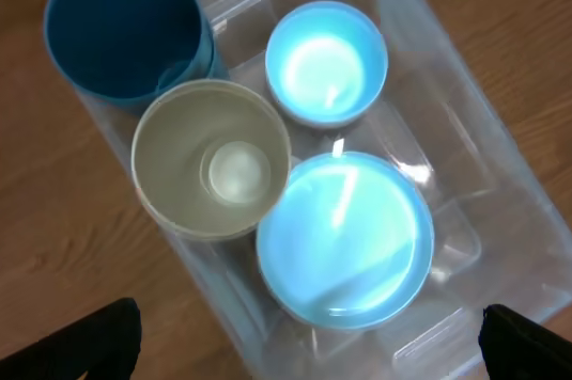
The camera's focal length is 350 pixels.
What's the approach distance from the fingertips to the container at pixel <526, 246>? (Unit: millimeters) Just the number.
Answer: 221
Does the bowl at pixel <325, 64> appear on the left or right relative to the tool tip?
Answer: right
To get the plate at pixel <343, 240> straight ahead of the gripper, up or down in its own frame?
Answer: down
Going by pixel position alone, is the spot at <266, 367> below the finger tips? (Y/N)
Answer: Y
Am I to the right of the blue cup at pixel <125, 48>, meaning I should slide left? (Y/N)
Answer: Y
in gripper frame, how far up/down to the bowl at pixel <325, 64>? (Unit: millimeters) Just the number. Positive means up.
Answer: 34
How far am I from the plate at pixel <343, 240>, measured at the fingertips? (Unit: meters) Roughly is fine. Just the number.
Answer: 0.30
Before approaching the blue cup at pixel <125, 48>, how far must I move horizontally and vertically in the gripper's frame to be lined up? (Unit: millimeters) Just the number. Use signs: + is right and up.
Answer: (-143, 56)
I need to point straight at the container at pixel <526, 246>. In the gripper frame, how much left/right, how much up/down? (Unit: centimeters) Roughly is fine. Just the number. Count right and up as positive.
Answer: (22, -13)
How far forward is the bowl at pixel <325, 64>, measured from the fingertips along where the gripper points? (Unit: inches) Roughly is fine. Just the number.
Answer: 12
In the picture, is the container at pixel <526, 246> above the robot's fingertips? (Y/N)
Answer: Y
